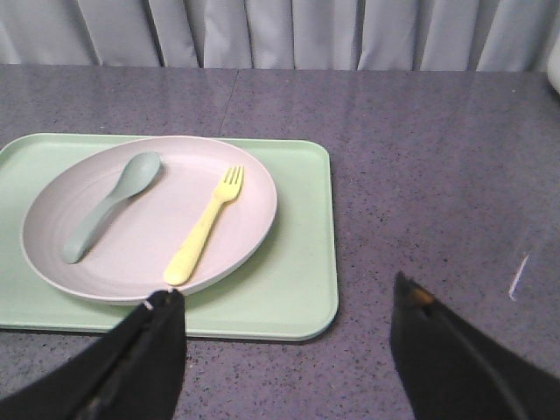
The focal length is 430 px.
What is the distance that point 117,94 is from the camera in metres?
0.63

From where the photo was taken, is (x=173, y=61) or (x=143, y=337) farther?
(x=173, y=61)

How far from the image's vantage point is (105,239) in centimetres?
40.1

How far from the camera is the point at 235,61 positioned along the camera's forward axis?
2.302 ft

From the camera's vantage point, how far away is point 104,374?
7.5 cm

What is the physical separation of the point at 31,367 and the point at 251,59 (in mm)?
542

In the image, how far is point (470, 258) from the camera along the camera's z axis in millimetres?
381

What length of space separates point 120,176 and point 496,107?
1.619 feet

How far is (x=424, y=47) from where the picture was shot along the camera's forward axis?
26.32 inches

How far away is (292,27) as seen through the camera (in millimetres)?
661

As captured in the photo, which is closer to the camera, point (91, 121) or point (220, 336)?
point (220, 336)

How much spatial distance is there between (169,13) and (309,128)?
0.986ft

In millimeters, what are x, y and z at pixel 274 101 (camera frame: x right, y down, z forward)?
(-4, -141, 614)

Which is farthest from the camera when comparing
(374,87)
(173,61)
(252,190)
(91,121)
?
(173,61)

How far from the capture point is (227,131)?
0.55m

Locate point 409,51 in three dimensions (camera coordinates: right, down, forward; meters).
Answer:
(0.203, -0.229, 0.668)

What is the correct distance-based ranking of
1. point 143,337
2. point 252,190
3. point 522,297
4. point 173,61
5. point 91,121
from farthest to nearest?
1. point 173,61
2. point 91,121
3. point 252,190
4. point 522,297
5. point 143,337

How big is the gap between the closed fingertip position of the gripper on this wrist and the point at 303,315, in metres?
0.23

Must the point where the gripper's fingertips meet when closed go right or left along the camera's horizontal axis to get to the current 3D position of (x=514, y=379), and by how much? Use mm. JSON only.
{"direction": "right", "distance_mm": 35}

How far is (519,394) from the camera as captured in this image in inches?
2.57

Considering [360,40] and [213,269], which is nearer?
[213,269]

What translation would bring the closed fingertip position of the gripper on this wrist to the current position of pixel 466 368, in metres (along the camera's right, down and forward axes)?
(0.029, -0.003, -0.042)

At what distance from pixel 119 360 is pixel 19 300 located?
32.7cm

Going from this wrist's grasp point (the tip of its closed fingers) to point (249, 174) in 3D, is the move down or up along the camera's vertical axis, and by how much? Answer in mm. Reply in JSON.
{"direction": "up", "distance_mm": 58}

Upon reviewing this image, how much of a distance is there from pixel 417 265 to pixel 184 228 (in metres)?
0.21

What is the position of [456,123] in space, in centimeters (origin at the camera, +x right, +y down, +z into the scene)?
(23.1, -9.8, 55.9)

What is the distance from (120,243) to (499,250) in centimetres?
34.2
